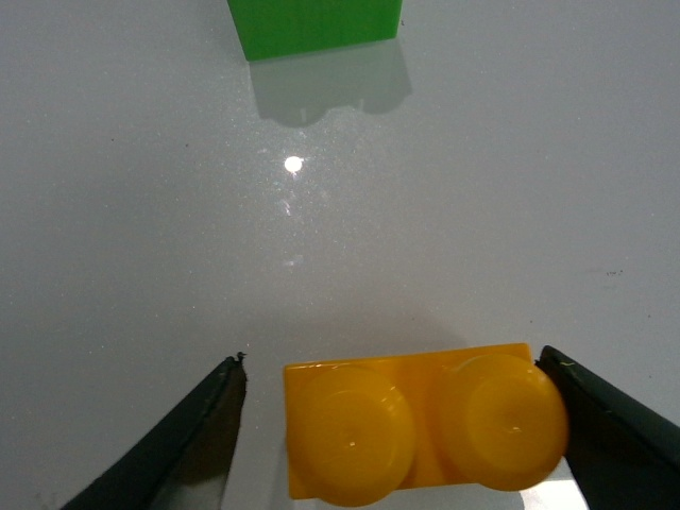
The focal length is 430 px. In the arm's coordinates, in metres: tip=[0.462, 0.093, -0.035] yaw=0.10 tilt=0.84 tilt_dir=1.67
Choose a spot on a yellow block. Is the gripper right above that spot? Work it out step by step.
Yellow block: pixel (420, 420)
Going straight down, the gripper lands at: (377, 350)
Offset right in the picture ~ 0.010 m
Offset up in the picture ~ -0.015 m
Picture right, in the arm's axes = (cos(yaw), sin(yaw)) = (cos(0.10), sin(0.10)) = (0.995, 0.100)
Picture up, in the arm's axes = (-sin(yaw), cos(yaw)) = (-0.100, 0.995)
Move = offset right * picture right + offset up * picture up = 0.010 * (0.995, 0.100) + (-0.015) * (-0.100, 0.995) = (0.011, -0.014) m
Target = tip + move = (0.462, 0.093) + (0.011, -0.014) = (0.473, 0.079) m
Distance to move = sqrt(0.011**2 + (-0.014)**2) = 0.018 m
Lined up (within 0.02 m)? 0.018 < 0.02, so yes
